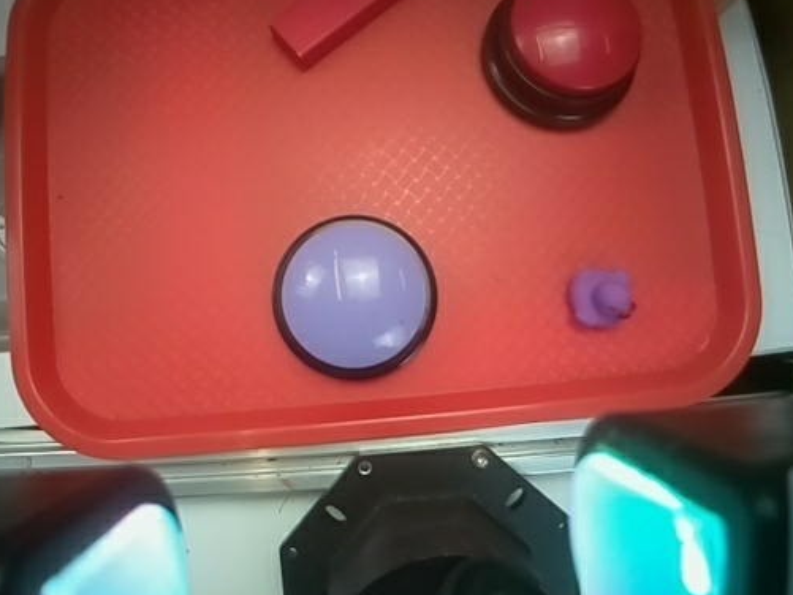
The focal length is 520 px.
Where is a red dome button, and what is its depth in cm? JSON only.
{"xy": [569, 40], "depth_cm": 26.7}
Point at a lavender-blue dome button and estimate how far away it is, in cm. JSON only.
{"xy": [358, 296], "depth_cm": 26.3}
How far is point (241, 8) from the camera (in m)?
0.302
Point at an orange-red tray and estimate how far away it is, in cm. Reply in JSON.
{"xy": [159, 146], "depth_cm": 29.8}
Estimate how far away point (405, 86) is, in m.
0.302
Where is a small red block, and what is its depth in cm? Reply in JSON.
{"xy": [349, 0], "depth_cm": 29.1}
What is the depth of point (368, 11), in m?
0.294
